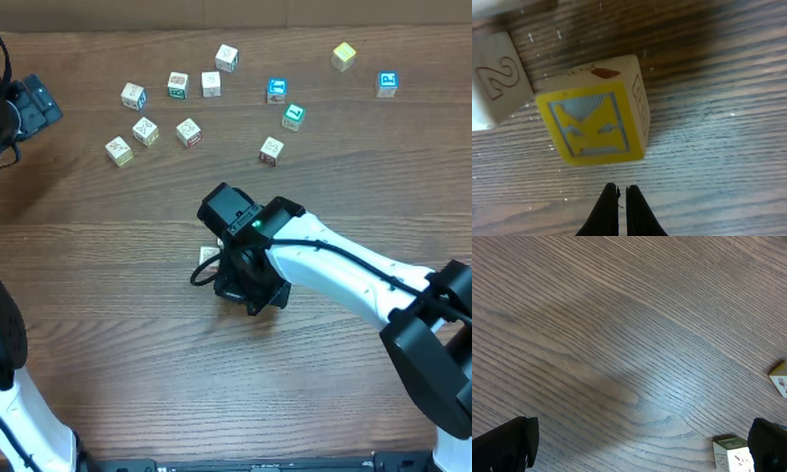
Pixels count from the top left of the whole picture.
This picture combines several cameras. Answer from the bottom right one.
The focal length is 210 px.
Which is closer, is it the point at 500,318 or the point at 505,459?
the point at 505,459

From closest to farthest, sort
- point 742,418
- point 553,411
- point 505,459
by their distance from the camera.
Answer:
point 505,459 < point 553,411 < point 742,418

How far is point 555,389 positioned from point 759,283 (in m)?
0.259

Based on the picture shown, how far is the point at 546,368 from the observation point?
21.2 cm

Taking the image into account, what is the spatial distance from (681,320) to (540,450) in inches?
7.58

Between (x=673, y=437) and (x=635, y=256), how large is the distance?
0.650ft

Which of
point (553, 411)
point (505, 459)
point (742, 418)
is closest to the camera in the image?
point (505, 459)

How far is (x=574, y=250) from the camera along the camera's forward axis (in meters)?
0.227

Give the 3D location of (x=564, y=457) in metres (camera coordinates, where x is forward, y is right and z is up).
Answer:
(0.205, -0.062, -0.099)

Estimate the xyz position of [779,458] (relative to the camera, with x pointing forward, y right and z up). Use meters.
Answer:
(0.073, 0.053, -0.037)

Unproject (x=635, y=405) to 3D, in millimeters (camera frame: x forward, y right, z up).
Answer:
(217, 6, -53)

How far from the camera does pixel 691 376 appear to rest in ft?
0.744

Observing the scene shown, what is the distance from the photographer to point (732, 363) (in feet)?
0.765

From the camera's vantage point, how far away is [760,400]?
23.3 cm

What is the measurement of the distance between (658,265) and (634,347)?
9.7 cm

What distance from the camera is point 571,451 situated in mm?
207

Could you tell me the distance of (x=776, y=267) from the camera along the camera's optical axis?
25.1cm

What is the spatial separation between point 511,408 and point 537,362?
0.049 m

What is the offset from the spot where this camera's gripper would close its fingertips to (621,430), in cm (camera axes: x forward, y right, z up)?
(11.8, -1.0, -4.3)

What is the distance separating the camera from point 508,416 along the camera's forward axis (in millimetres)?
204

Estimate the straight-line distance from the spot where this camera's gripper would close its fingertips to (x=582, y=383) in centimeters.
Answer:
12.9

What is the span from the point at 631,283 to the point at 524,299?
0.110 meters

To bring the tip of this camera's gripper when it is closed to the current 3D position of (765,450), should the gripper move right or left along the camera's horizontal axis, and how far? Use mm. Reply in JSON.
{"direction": "right", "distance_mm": 51}

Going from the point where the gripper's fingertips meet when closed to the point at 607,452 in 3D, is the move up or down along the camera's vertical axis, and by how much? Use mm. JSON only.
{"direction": "down", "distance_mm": 64}

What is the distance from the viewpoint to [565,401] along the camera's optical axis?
21.0 cm

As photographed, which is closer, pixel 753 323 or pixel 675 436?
pixel 675 436
